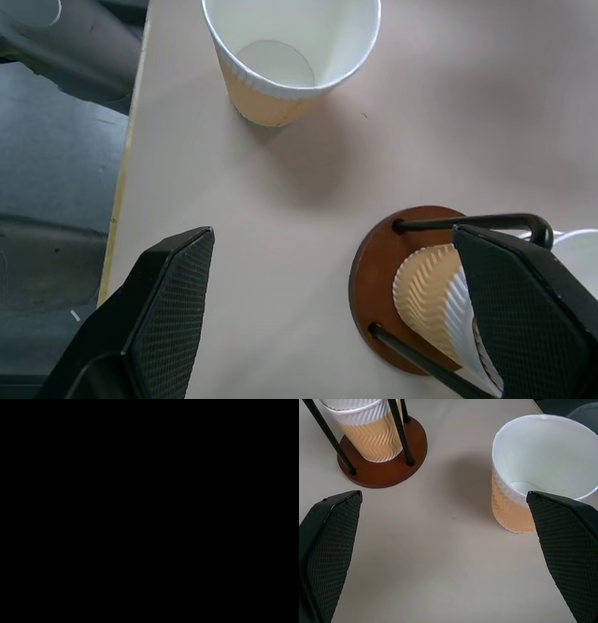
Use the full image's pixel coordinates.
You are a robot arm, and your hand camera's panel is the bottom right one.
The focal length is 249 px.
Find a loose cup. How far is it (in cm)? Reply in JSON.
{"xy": [547, 471], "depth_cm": 20.5}
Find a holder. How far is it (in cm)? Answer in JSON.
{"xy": [381, 475], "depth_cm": 26.7}
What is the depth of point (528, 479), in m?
0.224
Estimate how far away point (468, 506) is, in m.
0.244
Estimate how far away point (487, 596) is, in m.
0.202
